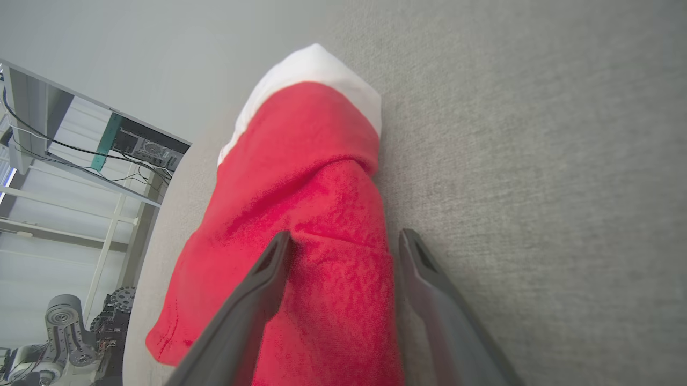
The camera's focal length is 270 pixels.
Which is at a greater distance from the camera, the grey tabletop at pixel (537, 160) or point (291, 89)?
Point (291, 89).

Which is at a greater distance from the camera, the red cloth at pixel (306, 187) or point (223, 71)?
Point (223, 71).

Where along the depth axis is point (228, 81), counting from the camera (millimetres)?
659 millimetres.

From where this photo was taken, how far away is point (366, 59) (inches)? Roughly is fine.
7 inches.

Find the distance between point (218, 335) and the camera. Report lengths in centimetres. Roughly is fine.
6 centimetres.

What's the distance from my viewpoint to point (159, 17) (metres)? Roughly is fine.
0.51 metres.

